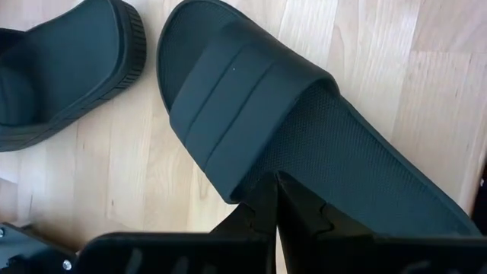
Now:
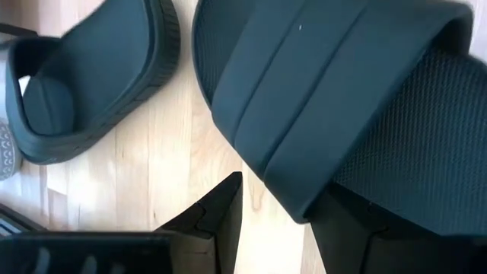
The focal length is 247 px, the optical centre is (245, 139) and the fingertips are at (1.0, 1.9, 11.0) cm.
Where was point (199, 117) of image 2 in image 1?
[159, 118]
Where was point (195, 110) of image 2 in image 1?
[155, 112]
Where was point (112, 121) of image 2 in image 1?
[75, 115]
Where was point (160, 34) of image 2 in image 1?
[128, 46]
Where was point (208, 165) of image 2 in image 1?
[165, 159]
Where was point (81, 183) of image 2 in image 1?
[35, 172]
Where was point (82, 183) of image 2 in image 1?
[36, 172]
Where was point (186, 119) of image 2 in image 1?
[147, 119]
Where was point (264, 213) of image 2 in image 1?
[209, 200]
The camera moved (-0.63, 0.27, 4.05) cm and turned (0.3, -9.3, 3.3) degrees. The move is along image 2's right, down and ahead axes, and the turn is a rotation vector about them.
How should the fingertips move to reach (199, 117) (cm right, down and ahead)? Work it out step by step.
Same point in image 1: (159, 118)
Lens distortion: small
Corrected for the turn = (159, 118) rotated by (-0.3, 9.3, -3.3) degrees = (201, 124)
Parallax in y = 124 − 117 = 7 px, too small to triangulate
Estimated depth ≈ 17.9 cm
Right of the camera = (x − centre x) × depth / focal length = (199 − 245) × 17.9 / 247 = -3.3 cm
Down from the camera = (y − centre y) × depth / focal length = (117 − 139) × 17.9 / 247 = -1.6 cm
From the fingertips = (right, down, depth) − fingertips = (-3.3, -1.6, 17.9) − (1.0, 1.9, 11.0) = (-4.3, -3.5, 6.9) cm
Between the fingers? no
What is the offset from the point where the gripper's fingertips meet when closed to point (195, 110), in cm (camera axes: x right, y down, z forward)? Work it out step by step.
Same point in image 1: (155, 112)
Lens distortion: small
Corrected for the turn = (155, 112) rotated by (-0.3, 9.3, -3.3) degrees = (197, 118)
Parallax in y = 118 − 110 = 8 px, too small to triangulate
Estimated depth ≈ 18.0 cm
Right of the camera = (x − centre x) × depth / focal length = (195 − 245) × 18.0 / 247 = -3.6 cm
Down from the camera = (y − centre y) × depth / focal length = (110 − 139) × 18.0 / 247 = -2.1 cm
From the fingertips = (right, down, depth) − fingertips = (-3.6, -2.1, 18.0) − (1.0, 1.9, 11.0) = (-4.6, -4.0, 7.0) cm
Between the fingers? no
